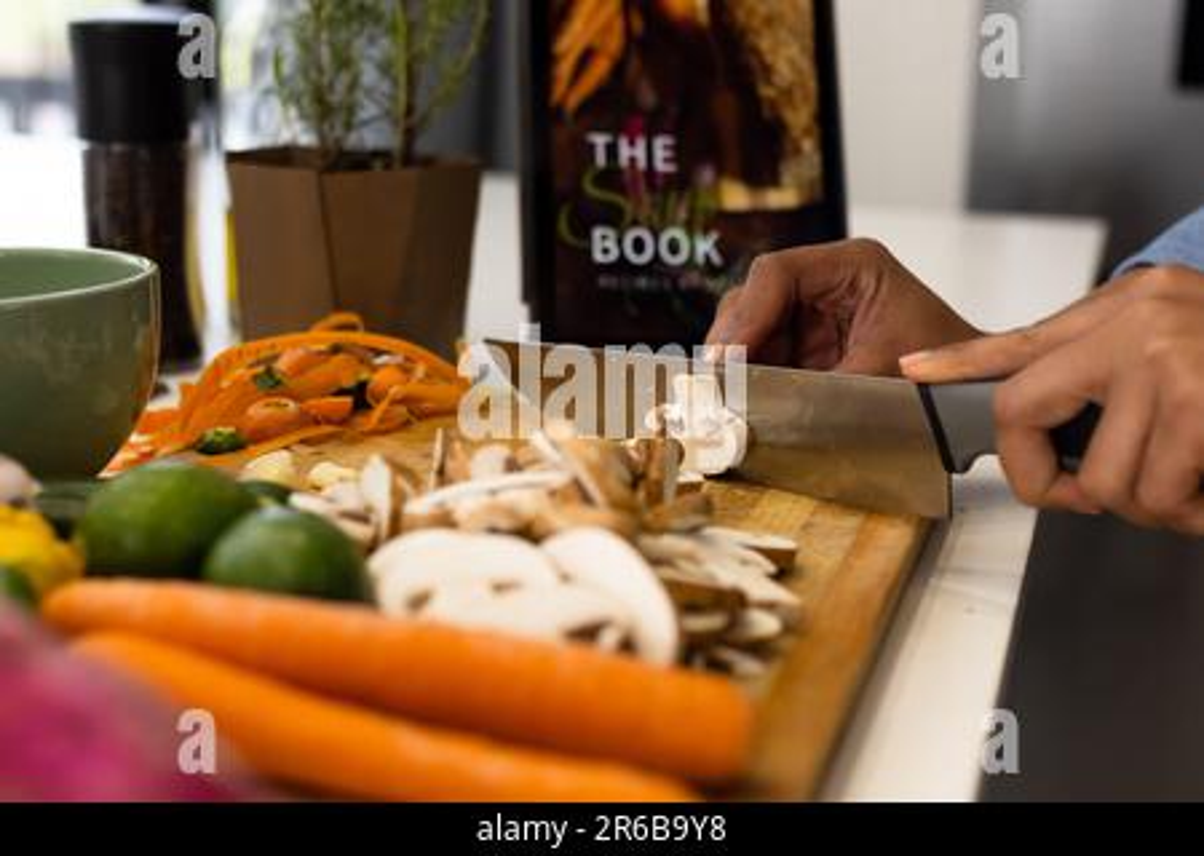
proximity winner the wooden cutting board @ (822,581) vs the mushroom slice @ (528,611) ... the mushroom slice
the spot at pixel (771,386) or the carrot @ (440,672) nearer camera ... the carrot @ (440,672)
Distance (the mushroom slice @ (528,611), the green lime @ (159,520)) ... 12.0 cm
